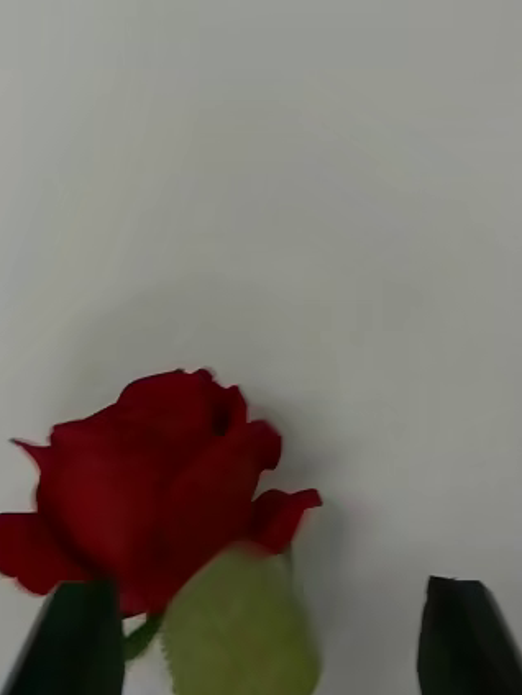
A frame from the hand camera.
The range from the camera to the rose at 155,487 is 17 centimetres.
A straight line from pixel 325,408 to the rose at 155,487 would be 8 centimetres long.
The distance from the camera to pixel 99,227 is 24 centimetres.
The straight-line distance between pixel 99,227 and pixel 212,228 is 4 centimetres.
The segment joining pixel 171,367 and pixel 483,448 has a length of 12 centimetres.
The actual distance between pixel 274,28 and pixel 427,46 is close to 6 centimetres.
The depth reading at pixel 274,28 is 24 centimetres.
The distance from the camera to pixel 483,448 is 23 centimetres.
